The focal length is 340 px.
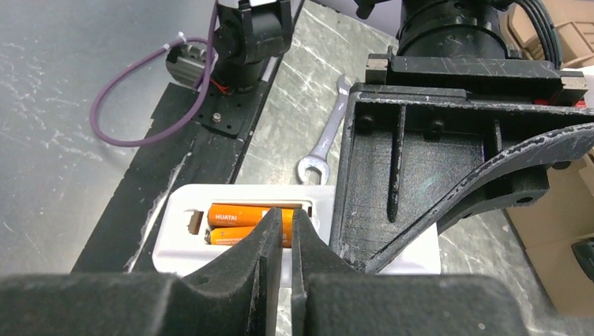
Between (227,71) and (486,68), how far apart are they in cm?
37.7

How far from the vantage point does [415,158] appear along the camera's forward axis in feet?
0.488

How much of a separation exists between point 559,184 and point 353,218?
1.527 feet

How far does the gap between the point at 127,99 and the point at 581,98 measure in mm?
468

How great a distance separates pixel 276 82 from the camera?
21.50 inches

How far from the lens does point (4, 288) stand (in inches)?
1.31

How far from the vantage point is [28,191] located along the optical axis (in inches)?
14.79

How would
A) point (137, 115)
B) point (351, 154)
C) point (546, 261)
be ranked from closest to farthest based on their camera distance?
point (351, 154)
point (137, 115)
point (546, 261)

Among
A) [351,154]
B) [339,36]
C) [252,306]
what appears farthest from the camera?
[339,36]

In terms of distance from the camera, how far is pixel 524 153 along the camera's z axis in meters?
0.132

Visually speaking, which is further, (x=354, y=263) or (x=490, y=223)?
(x=490, y=223)

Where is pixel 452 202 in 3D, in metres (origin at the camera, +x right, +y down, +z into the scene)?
(0.061, 0.014, 0.133)

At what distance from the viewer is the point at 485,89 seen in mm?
150

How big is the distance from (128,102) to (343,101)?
0.319m

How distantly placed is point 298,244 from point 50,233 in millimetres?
376

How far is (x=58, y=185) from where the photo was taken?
38.7 cm

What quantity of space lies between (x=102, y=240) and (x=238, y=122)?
0.222 meters

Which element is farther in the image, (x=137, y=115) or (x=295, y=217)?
(x=137, y=115)

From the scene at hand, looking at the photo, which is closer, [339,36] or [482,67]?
[482,67]

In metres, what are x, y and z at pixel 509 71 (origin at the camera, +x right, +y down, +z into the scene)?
(0.089, -0.041, 0.144)

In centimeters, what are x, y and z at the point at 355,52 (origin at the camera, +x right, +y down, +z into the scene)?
(10.8, -21.1, 63.0)

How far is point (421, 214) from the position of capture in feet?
0.452

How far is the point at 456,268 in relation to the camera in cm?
49.3
